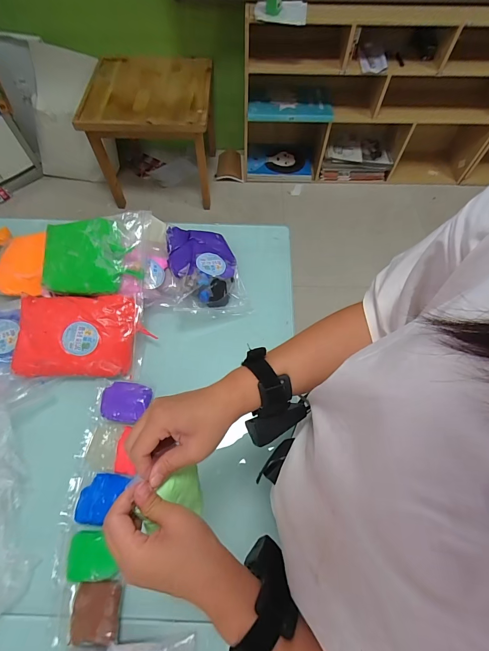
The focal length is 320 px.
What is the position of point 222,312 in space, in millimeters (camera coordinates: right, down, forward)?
(-49, -30, 717)

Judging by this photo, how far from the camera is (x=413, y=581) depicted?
154 millimetres

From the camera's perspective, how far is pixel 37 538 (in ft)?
1.848

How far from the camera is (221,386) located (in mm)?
339

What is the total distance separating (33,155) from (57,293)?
1610 mm

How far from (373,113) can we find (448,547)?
175.3 centimetres

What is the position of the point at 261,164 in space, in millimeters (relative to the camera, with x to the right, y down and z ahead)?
(100, -932, 1826)

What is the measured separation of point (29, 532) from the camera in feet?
1.839

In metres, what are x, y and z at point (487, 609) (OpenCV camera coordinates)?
(0.101, 0.118, 0.131)

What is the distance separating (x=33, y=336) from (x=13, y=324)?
0.307 ft

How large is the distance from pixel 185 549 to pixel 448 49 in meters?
1.725

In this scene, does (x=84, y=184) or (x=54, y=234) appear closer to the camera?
(x=54, y=234)

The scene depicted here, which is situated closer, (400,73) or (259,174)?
(400,73)

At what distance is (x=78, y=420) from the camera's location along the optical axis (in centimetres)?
66.4

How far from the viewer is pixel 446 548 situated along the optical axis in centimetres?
15.0

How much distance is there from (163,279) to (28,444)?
426 millimetres

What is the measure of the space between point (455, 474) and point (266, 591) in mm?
223

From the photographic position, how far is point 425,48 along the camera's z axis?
3.885 feet

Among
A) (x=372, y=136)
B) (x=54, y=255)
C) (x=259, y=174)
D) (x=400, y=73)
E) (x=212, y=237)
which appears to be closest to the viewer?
(x=54, y=255)

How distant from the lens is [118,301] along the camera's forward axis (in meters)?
0.673

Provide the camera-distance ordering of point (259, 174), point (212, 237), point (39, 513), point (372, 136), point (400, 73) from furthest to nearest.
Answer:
point (259, 174)
point (372, 136)
point (400, 73)
point (212, 237)
point (39, 513)

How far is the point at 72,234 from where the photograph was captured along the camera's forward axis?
679mm

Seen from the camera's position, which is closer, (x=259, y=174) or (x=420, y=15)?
(x=420, y=15)
